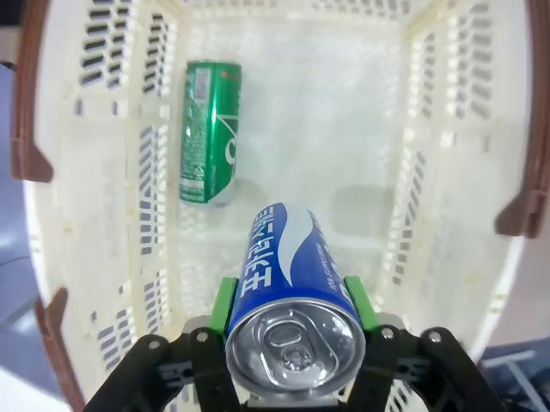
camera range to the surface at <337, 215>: 312 mm.
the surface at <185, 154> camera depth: 265 mm.
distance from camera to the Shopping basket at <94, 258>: 190 mm.
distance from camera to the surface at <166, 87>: 273 mm.
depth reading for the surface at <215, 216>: 324 mm.
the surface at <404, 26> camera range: 235 mm.
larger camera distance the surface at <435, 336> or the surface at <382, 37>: The surface at <382, 37>.
